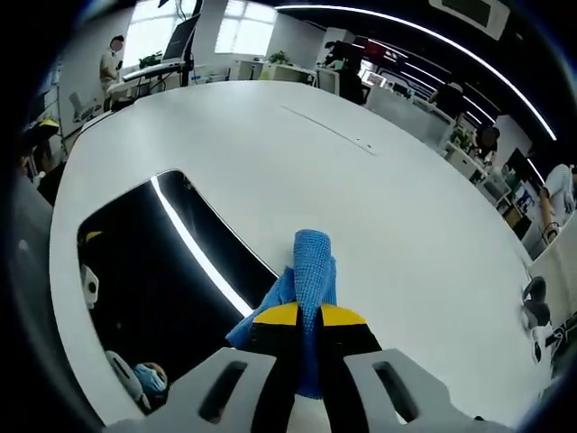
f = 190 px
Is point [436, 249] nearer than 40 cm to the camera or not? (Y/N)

Y

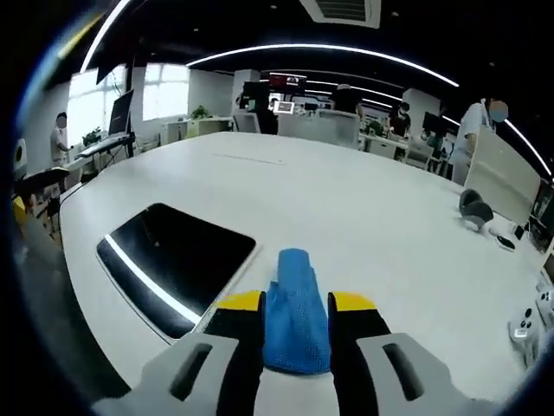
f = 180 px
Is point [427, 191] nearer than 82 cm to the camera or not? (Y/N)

Y

